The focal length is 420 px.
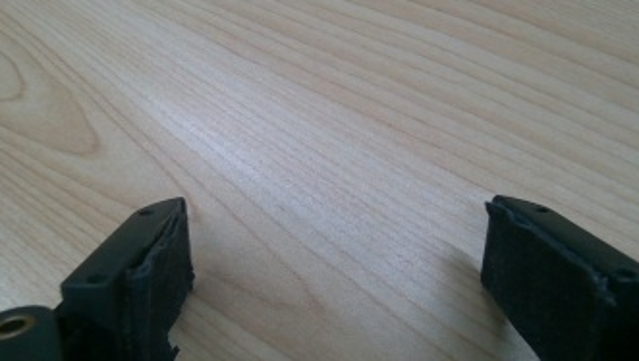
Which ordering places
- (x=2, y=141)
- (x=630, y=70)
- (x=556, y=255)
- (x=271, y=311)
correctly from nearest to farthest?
(x=556, y=255) → (x=271, y=311) → (x=2, y=141) → (x=630, y=70)

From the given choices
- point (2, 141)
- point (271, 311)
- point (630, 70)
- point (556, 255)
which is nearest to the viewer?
point (556, 255)

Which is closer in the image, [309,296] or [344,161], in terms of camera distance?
[309,296]

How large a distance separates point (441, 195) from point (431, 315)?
0.034m

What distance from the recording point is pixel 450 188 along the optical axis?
4.75 inches

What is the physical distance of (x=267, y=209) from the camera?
0.115m

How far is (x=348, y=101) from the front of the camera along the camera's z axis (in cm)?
13.5

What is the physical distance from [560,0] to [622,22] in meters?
0.022

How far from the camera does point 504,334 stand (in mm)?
101

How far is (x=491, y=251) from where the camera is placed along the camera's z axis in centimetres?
8.9

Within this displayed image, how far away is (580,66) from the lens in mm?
147

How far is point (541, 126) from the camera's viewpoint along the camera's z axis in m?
0.133

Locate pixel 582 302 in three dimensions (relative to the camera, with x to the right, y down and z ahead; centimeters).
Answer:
(4.0, 1.8, 6.4)

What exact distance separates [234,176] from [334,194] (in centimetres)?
2.9

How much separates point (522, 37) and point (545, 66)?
0.049 feet

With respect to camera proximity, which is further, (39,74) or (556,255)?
(39,74)

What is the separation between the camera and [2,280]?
0.102m

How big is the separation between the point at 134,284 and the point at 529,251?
0.221 feet

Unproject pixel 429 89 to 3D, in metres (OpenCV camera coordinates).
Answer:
(0.036, -0.030, 0.139)

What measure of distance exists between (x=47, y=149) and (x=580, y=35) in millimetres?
183

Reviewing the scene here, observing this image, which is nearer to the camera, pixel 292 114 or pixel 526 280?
pixel 526 280

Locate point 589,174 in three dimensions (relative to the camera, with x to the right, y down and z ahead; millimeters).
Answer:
(78, -2, 125)

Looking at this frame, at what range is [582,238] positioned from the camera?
0.232 ft
